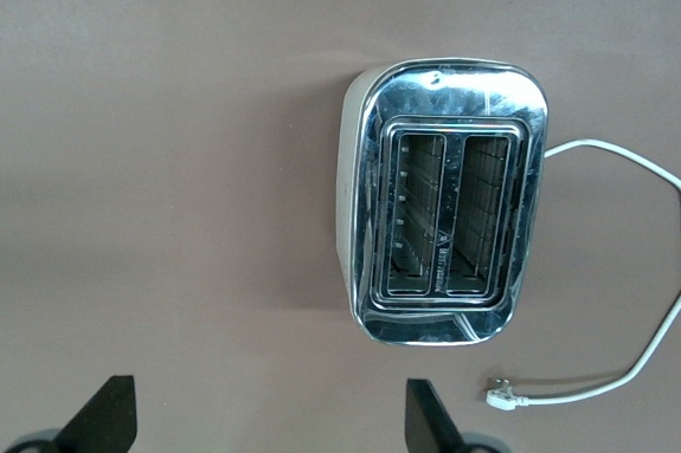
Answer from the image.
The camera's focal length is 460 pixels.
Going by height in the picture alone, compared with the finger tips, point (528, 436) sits lower.
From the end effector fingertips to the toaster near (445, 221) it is 26 cm.
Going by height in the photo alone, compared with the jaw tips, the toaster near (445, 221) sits higher.
